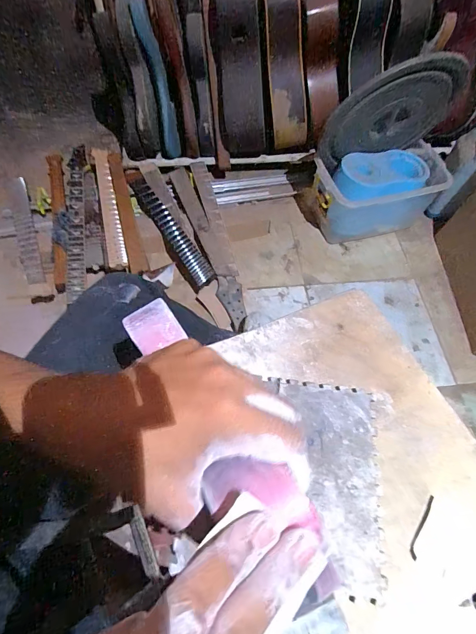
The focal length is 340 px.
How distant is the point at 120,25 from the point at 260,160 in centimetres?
62.3

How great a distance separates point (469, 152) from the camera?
1.15 metres

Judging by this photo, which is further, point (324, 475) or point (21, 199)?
point (21, 199)

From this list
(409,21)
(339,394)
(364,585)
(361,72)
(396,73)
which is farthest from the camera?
(361,72)

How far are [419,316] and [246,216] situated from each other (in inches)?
27.06

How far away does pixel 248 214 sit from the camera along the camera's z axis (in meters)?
1.25

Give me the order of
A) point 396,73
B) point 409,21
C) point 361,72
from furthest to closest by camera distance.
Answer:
point 361,72 > point 409,21 > point 396,73

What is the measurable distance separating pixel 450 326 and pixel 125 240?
1.15 metres

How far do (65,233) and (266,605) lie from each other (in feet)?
3.81

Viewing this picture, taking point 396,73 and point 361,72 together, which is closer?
point 396,73

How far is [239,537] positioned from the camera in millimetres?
150

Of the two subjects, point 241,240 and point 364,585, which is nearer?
point 364,585

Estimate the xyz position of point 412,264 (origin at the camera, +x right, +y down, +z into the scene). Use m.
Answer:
(0.631, -0.191, 1.241)

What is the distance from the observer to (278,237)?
1.28m

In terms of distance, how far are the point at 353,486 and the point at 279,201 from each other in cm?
107.1

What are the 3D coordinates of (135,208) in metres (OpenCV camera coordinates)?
(-0.370, -0.393, 1.245)

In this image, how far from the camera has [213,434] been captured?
6.78 inches

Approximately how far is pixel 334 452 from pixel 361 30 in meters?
1.40

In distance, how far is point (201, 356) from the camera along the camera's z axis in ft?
0.66

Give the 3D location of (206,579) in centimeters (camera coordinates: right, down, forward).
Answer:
(-1.3, 10.8, 14.1)

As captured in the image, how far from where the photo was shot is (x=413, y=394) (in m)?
0.62

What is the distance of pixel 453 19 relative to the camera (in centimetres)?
108.2

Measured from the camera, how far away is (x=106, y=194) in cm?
126.0
